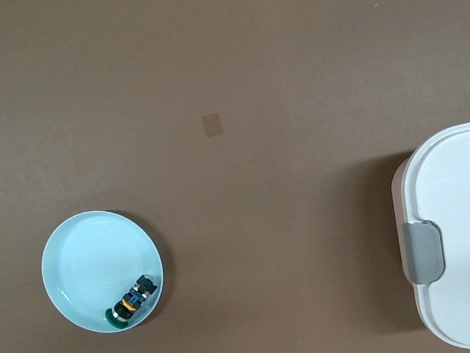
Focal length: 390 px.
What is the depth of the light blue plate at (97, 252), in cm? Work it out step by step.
Real span ≈ 18.3 cm
Edges: (102, 211), (102, 332)
Span in pixels = 332 − 211 = 121 px
Distance from the camera = focal length × real span ÷ span in pixels = 390 × 18.3 ÷ 121 = 59.0 cm
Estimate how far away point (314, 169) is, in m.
0.54
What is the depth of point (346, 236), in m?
0.55
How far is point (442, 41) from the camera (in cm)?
50.1
